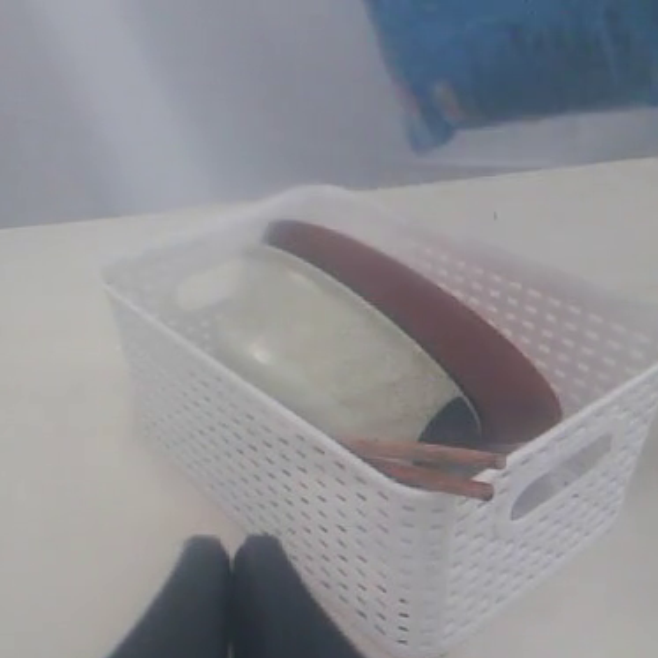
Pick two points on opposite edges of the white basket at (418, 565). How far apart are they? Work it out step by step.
Actual span ≈ 23.9 cm
Edges: (110, 298), (612, 519)
Span in pixels = sqrt((612 - 110)^2 + (519 - 298)^2) = 548 px
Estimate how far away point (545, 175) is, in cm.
68.4
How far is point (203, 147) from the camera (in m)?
0.921
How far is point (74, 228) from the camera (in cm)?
66.9
